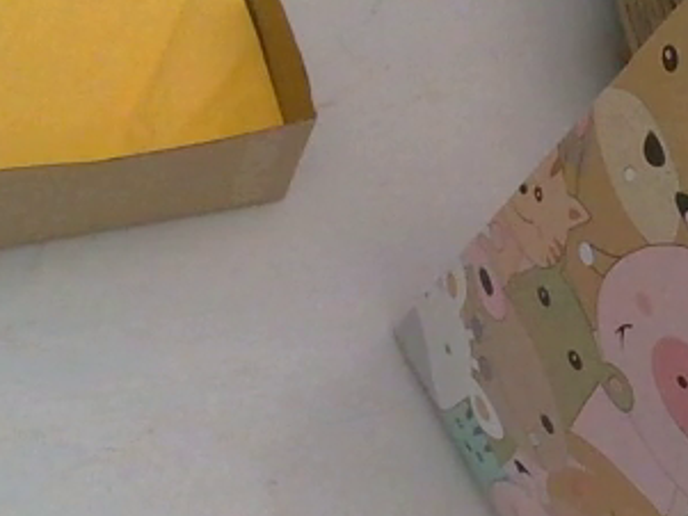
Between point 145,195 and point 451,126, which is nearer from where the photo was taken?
point 145,195

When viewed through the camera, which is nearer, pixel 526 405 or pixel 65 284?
pixel 526 405

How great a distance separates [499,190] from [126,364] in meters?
0.16

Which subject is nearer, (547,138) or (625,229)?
(625,229)

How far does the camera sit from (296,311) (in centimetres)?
32.7

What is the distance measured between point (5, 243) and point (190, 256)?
0.188 ft

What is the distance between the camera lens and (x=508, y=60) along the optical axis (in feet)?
1.28

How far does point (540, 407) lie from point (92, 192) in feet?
0.48

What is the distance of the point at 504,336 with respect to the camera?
25.5 cm

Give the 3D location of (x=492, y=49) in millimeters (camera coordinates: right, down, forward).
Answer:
(64, -89, 391)

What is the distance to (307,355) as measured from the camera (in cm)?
32.2

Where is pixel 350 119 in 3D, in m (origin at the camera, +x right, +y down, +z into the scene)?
(0.004, -0.053, 0.361)

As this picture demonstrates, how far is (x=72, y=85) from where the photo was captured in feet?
1.04

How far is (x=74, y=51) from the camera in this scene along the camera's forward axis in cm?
32.1

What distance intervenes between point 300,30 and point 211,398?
0.15 metres

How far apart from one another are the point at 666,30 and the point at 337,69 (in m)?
0.22

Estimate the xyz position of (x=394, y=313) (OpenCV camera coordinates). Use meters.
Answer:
(0.019, 0.021, 0.336)

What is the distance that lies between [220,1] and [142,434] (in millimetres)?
154

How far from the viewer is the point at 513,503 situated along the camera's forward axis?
29.3 cm

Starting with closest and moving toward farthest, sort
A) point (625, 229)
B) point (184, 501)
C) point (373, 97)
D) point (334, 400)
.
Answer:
1. point (625, 229)
2. point (184, 501)
3. point (334, 400)
4. point (373, 97)

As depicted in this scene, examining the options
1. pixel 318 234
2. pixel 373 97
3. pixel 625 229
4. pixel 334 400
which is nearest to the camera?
pixel 625 229

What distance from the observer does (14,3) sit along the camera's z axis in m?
0.32

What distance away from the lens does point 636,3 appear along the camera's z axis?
0.36 metres
